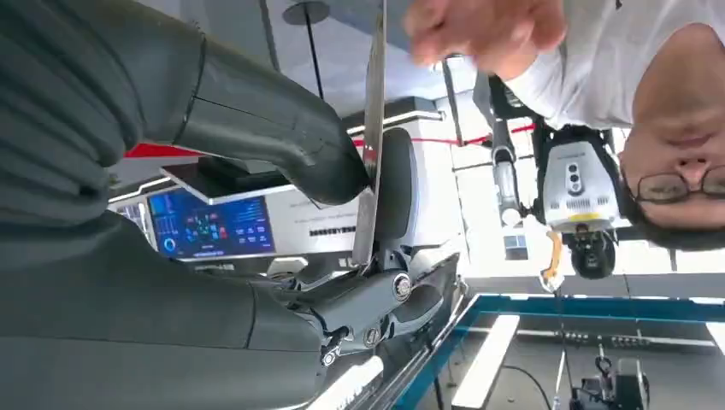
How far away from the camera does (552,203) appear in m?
1.622

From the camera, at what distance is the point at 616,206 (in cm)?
151.0

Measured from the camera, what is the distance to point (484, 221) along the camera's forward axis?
5.753 meters

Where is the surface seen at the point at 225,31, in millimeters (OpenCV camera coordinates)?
(-429, -550, 1143)

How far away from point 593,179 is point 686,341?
3001mm

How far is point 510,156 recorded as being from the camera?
175.0cm

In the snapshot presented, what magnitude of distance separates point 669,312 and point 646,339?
1.524 ft

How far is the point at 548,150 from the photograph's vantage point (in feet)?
5.298

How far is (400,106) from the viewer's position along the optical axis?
548.4 centimetres

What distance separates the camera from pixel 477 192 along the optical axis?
18.915ft

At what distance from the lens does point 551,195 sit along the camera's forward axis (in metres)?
1.617

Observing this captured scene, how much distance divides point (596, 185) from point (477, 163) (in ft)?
14.184

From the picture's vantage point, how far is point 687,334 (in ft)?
11.043

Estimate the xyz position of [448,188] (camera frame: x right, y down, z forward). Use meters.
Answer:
(1.340, -0.304, 5.831)

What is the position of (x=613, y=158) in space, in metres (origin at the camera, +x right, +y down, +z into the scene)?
(1.046, -0.206, 1.533)
